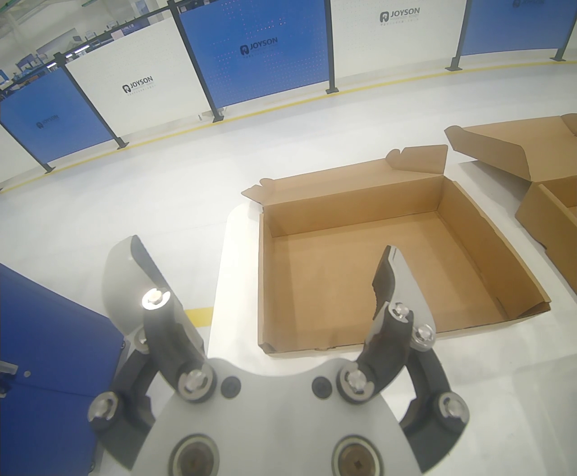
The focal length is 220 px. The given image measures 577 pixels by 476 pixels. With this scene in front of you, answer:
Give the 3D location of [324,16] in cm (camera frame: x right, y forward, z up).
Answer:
(46.9, 204.9, 224.8)

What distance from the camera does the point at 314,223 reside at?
403 mm

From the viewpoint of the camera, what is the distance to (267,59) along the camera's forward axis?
2.353 m

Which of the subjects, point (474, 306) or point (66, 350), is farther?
point (66, 350)

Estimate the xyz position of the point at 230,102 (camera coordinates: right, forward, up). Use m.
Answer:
(-0.624, 2.749, 1.739)

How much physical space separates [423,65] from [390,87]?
59.0cm

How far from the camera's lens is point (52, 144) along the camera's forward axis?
2.985m

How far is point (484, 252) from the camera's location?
0.286m

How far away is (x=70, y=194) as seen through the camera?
2.499 m

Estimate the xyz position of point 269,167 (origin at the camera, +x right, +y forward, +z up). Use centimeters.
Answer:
(-7.9, 191.8, 62.4)

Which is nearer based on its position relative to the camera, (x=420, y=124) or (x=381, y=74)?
(x=420, y=124)

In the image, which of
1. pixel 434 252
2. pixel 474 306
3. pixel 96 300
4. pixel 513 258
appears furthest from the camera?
pixel 96 300

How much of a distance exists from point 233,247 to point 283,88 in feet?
9.463

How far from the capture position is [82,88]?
2.474 metres

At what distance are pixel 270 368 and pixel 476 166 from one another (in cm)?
55.9

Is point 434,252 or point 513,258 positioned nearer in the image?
point 513,258

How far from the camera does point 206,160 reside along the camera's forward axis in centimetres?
225.9

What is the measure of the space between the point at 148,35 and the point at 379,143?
265.5 cm

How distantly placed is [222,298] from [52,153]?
4.626 m

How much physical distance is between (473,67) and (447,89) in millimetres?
887

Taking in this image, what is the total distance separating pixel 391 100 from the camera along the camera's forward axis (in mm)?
2226

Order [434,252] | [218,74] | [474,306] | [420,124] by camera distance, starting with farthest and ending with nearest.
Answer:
[218,74]
[420,124]
[434,252]
[474,306]

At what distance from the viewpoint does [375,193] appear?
0.370 meters
